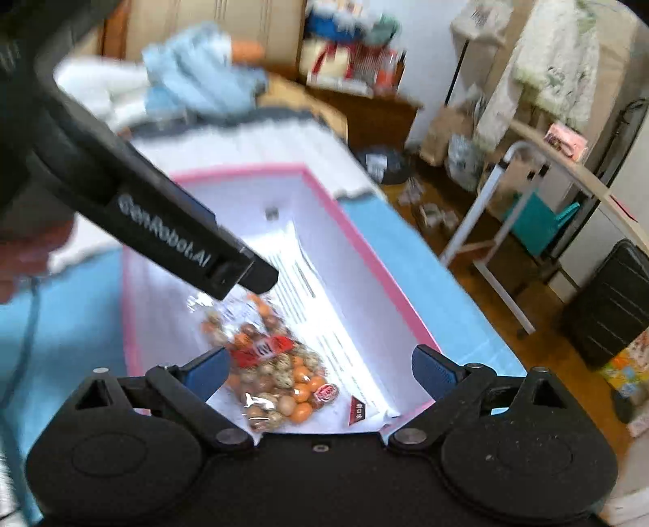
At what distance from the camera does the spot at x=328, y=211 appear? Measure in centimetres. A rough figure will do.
About 33 centimetres.
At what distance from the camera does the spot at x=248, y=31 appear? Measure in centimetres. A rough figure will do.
About 75 centimetres.
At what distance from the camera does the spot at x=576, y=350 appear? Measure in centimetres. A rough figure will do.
About 102 centimetres.
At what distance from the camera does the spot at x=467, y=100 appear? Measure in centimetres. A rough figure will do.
About 128 centimetres.
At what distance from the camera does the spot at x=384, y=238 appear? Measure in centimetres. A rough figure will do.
About 48 centimetres.
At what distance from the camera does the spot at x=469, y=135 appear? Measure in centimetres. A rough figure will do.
About 128 centimetres.
